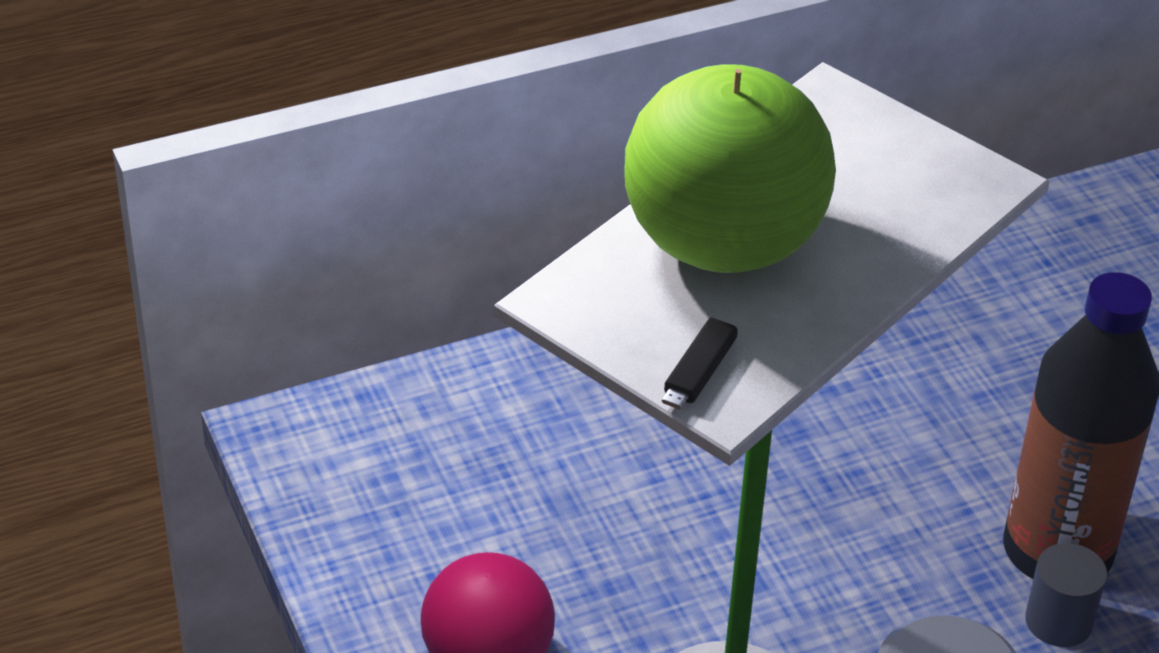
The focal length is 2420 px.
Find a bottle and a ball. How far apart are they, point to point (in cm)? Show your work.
Bottle: at (1086, 429), depth ~ 118.6 cm
Ball: at (488, 607), depth ~ 116.6 cm
Gap in the image plane ~ 30.5 cm
Depth gap = 118.6 - 116.6 = 2.0 cm
Total distance = sqrt(gap in the image plane**2 + depth gap**2) = sqrt(30.5**2 + 2.0**2) = 30.6 cm
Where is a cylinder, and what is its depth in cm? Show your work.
Location: (1065, 595)
Edge pixels: (1032, 586), (1098, 603)
Size in pixels = sqrt((1098 - 1032)**2 + (603 - 586)**2) = 68 px
Actual size ~ 3.4 cm
Distance = focal length * actual size / size in pixels = 2420 * 3.4 / 68 = 121.0 cm
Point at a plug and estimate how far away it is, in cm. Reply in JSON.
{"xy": [699, 363], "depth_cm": 92.0}
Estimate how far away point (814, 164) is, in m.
0.928
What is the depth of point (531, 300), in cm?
95.4
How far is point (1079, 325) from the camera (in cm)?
118.1
